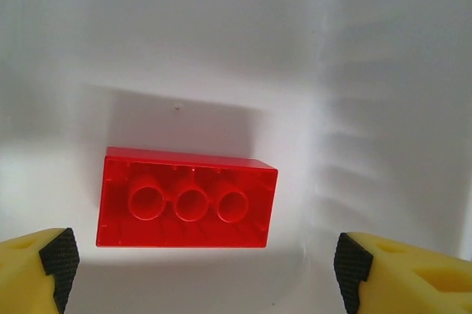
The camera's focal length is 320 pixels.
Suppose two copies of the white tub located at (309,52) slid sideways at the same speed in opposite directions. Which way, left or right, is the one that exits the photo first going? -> Right
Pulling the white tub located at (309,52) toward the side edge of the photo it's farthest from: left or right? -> Left
